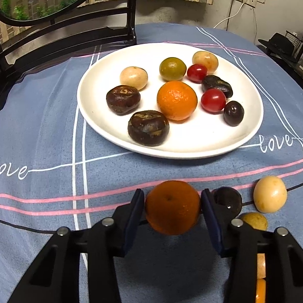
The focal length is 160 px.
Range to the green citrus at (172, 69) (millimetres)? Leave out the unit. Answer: 201
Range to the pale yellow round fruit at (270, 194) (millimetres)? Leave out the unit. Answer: 113
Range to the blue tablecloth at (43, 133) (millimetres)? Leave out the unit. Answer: 178
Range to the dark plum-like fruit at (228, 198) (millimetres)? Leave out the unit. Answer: 121
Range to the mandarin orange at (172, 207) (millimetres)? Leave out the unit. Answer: 105
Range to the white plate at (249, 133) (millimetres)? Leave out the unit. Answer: 143
